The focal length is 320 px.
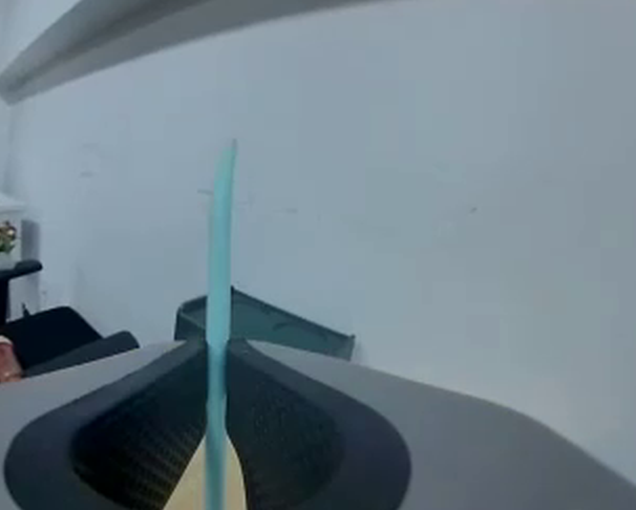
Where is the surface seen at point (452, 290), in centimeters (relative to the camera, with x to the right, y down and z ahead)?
(18.1, 5.1, 44.3)

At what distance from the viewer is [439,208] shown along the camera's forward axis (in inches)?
17.06

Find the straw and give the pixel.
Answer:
(221,275)

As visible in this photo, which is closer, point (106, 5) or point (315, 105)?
point (315, 105)

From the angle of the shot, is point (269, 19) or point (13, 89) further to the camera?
point (13, 89)

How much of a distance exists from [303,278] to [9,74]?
1.99 metres

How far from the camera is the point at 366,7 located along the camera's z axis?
413 mm

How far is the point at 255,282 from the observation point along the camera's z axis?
58.3 centimetres

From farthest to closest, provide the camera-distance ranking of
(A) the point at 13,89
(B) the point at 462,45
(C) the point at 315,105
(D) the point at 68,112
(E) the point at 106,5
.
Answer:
(A) the point at 13,89 → (D) the point at 68,112 → (E) the point at 106,5 → (C) the point at 315,105 → (B) the point at 462,45

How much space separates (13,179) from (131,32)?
1446 millimetres

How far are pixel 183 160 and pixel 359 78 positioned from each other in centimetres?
40.9

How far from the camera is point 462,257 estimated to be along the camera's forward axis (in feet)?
1.42

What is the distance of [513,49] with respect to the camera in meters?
0.35

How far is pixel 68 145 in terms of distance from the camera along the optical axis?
0.90m

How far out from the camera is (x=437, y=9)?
375mm

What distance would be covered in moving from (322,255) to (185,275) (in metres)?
0.33

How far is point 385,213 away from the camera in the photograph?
18.34 inches

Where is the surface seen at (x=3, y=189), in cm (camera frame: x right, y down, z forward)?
(-211.7, -34.2, 146.5)
